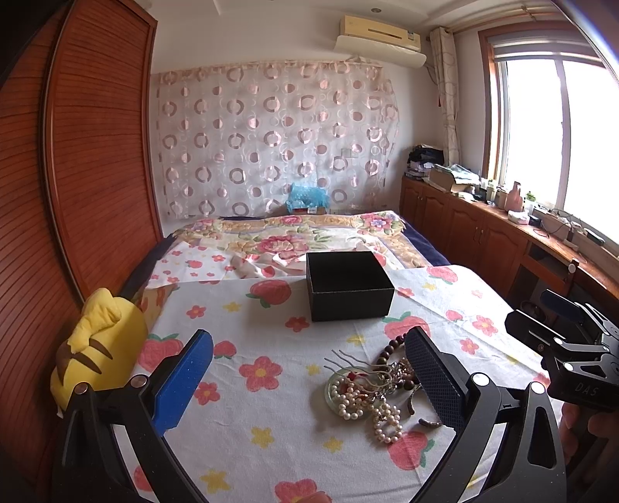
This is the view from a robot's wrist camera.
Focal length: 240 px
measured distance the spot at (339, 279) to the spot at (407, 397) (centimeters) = 26
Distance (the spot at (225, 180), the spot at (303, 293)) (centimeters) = 190
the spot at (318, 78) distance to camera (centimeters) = 165
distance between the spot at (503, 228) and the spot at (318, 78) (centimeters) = 189
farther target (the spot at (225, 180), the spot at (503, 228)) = spot at (225, 180)
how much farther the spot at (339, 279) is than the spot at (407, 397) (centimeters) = 21
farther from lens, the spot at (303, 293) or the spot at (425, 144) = spot at (425, 144)
